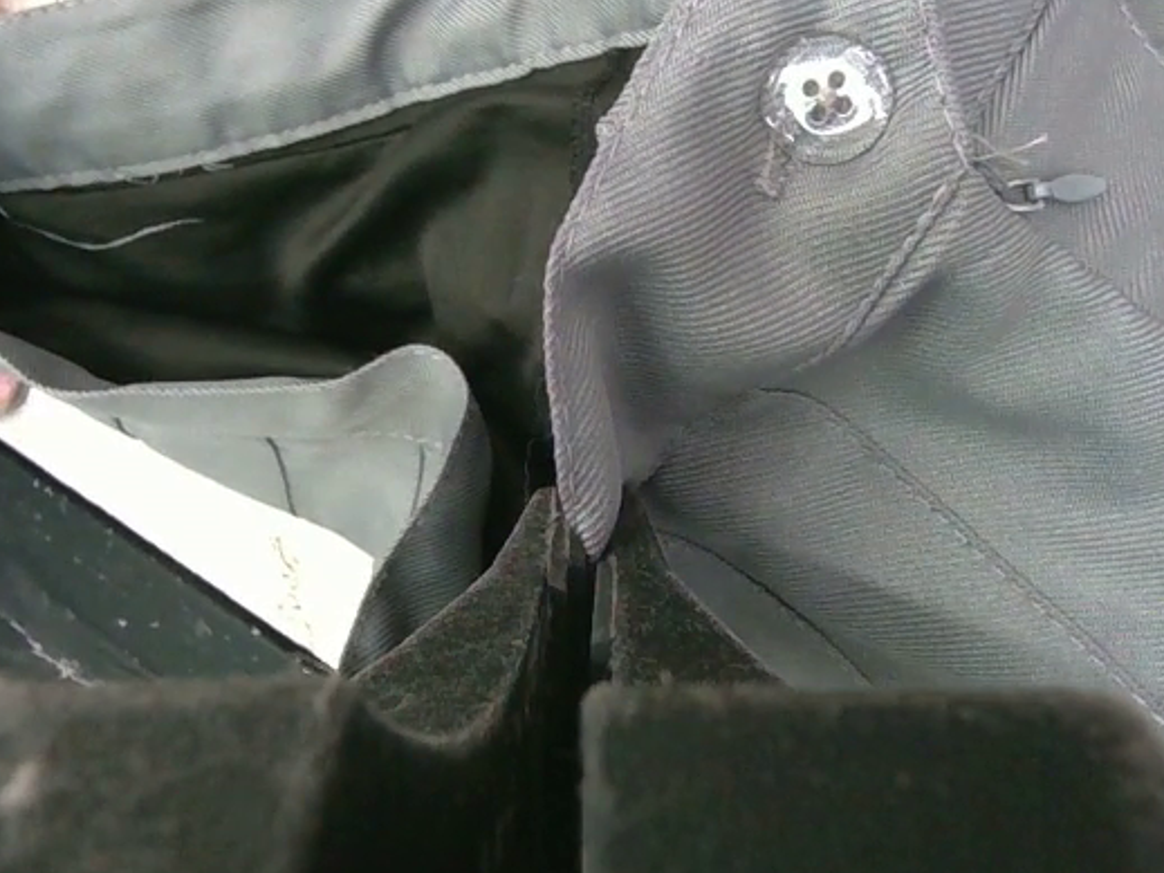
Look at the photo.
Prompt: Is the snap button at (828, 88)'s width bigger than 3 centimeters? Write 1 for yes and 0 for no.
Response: 0

